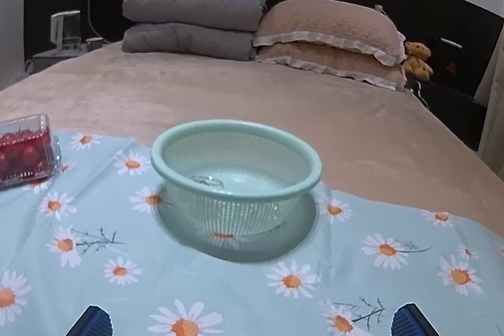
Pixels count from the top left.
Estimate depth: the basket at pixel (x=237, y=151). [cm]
around 51.8 cm
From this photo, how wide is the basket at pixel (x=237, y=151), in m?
around 0.170 m
